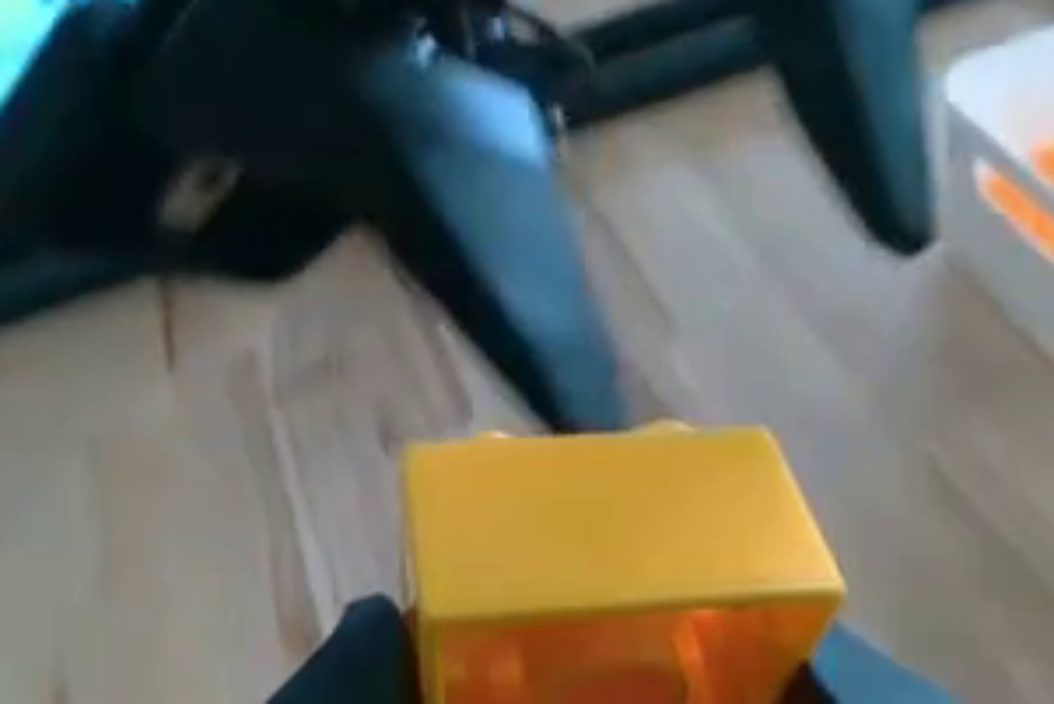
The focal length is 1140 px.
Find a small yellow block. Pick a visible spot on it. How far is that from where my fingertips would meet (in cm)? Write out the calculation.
Where the fingertips would meet: at (574, 647), depth: about 10.9 cm
Small yellow block: at (628, 579), depth: about 8.9 cm
Ahead = object depth - fingertip depth = 8.9 - 10.9 = -2.0 cm
Right of the fingertips: about 0.2 cm
Down from the fingertips: about -0.9 cm
Straight-line distance = sqrt(ahead^2 + right^2 + down^2) = sqrt((-2.0)^2 + 0.2^2 + (-0.9)^2) = 2.2 cm
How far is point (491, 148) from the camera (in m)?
0.151
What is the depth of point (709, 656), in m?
0.090
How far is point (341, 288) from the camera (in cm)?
57.6
